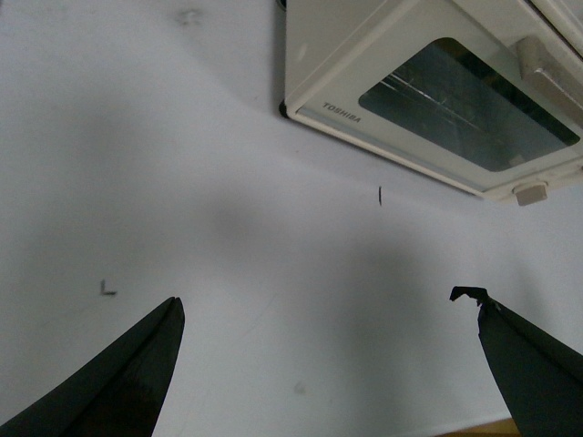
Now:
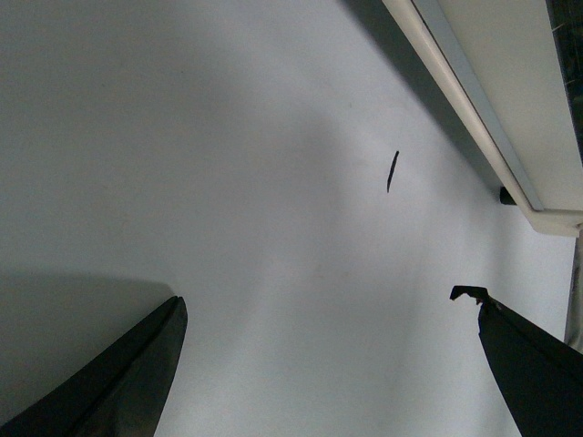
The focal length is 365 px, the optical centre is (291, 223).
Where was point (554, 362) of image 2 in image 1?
on the gripper
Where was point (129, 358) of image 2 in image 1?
on the gripper
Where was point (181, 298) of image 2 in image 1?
on the gripper
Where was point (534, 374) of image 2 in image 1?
on the gripper
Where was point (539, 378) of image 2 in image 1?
on the gripper
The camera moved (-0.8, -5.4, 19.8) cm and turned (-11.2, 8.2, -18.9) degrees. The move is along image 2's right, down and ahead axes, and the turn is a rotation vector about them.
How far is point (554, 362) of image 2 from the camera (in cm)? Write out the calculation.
Same point in image 1: it moves with the camera, so can't triangulate
Depth by eye: about 7.3 cm
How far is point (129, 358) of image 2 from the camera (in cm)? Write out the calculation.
Same point in image 1: it moves with the camera, so can't triangulate
Depth by eye: about 7.4 cm
